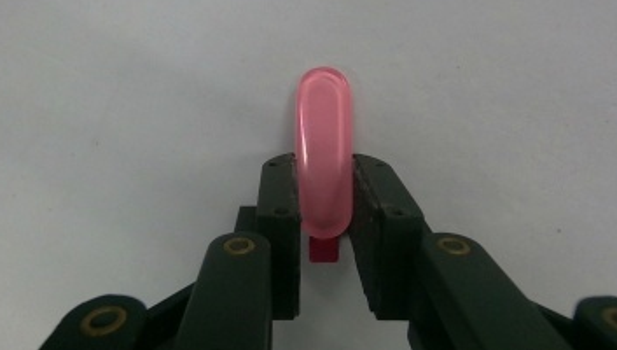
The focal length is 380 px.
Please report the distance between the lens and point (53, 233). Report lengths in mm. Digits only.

114

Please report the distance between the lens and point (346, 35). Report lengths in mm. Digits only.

105

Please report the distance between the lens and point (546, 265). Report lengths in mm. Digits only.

114

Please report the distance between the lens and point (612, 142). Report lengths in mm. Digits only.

109

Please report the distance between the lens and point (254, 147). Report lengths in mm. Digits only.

109

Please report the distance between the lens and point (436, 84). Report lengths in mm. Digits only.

107

